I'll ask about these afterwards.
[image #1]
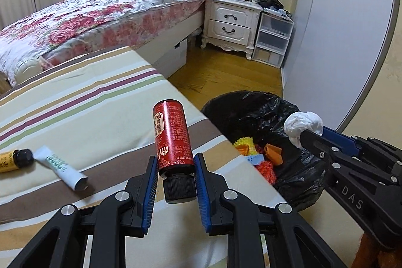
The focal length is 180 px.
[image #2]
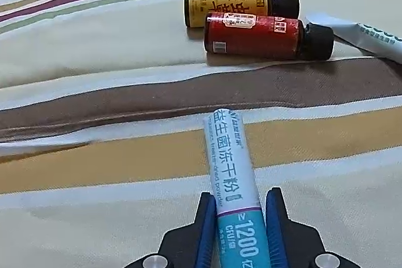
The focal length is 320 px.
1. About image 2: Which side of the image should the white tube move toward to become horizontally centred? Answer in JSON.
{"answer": "left"}
